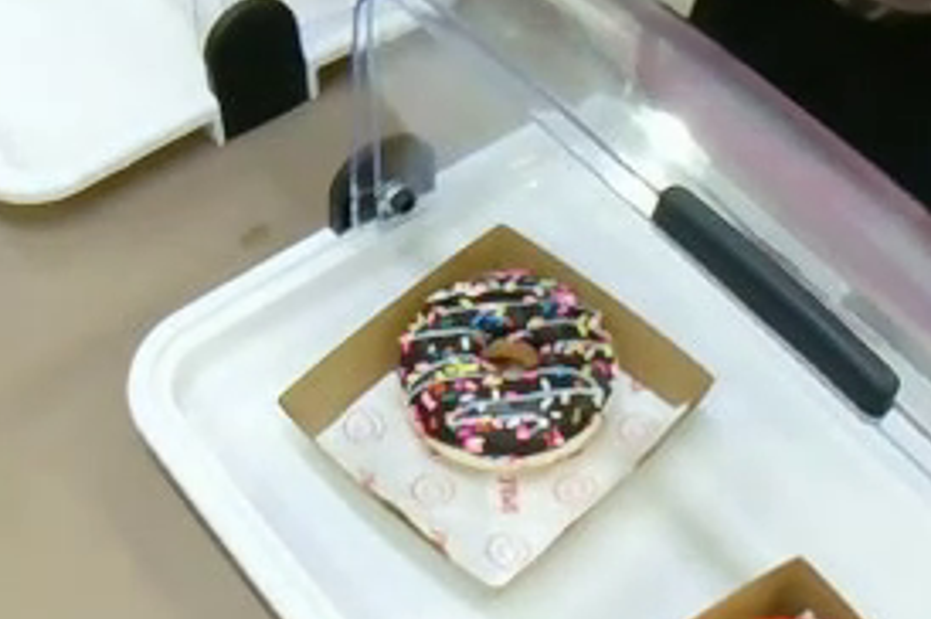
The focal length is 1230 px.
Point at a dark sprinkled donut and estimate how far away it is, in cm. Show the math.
Position in the image: (507, 358)
Endpoints: (404, 395), (609, 344)
Size in the image = sqrt((609 - 404)**2 + (395 - 344)**2) = 211 px
Actual size ~ 9.0 cm
Depth = focal length * actual size / size in the image = 1230 * 9.0 / 211 = 52.5 cm
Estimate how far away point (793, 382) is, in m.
0.569
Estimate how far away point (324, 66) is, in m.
0.667
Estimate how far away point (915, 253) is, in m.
0.381
